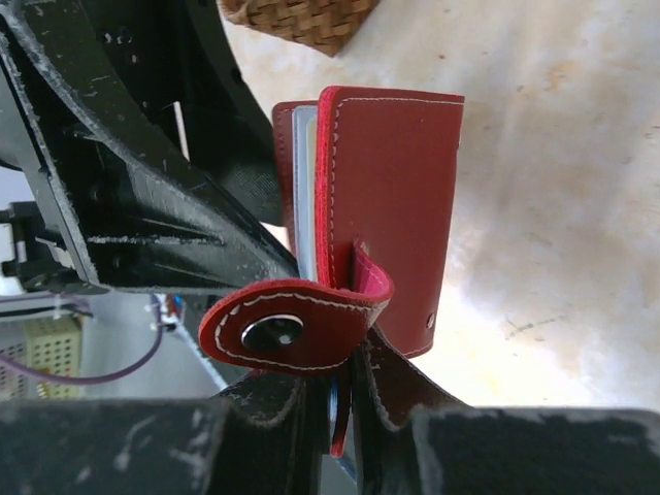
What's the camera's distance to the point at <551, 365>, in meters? Its depth is about 0.207 m.
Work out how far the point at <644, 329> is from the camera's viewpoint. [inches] Depth: 7.0 in.
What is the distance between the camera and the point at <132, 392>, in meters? 0.637 m.
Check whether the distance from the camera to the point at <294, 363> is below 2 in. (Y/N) N.
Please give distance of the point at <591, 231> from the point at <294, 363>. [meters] Looks like 0.163 m.
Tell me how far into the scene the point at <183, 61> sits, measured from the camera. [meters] I'd say 0.172 m.
